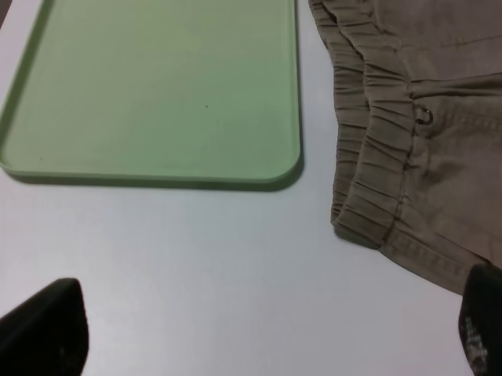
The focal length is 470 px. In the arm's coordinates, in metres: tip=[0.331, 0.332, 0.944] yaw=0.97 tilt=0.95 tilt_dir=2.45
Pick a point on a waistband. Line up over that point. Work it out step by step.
Waistband: at (376, 157)
Going straight down, the gripper lands: below the image
Gap right in the image ≈ 0.123 m
Gap up in the image ≈ 0.189 m
Image right, in the arm's axes = (cos(yaw), sin(yaw)) = (cos(0.97), sin(0.97)) = (0.565, 0.825)
Image up, in the arm's axes = (-sin(yaw), cos(yaw)) = (-0.825, 0.565)
Move = gap right × image right + gap up × image up = 0.123 × (0.565, 0.825) + 0.189 × (-0.825, 0.565) = (-0.086, 0.208) m
Goal = tip + move = (0.331, 0.332) + (-0.086, 0.208) = (0.245, 0.540) m
Length of the move = √((-0.086)² + 0.208²) = 0.225 m
Lined up to begin with (within 0.02 m)? 0.225 ≥ 0.02, so no
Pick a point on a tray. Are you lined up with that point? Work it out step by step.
Tray: at (172, 102)
Going straight down, the gripper lands: below the image
Gap right in the image ≈ -0.050 m
Gap up in the image ≈ 0.259 m
Image right, in the arm's axes = (cos(yaw), sin(yaw)) = (cos(0.97), sin(0.97)) = (0.565, 0.825)
Image up, in the arm's axes = (-sin(yaw), cos(yaw)) = (-0.825, 0.565)
Move = gap right × image right + gap up × image up = -0.050 × (0.565, 0.825) + 0.259 × (-0.825, 0.565) = (-0.242, 0.105) m
Goal = tip + move = (0.331, 0.332) + (-0.242, 0.105) = (0.089, 0.437) m
Length of the move = √((-0.242)² + 0.105²) = 0.264 m
Lined up (within 0.02 m)? 0.264 ≥ 0.02, so no
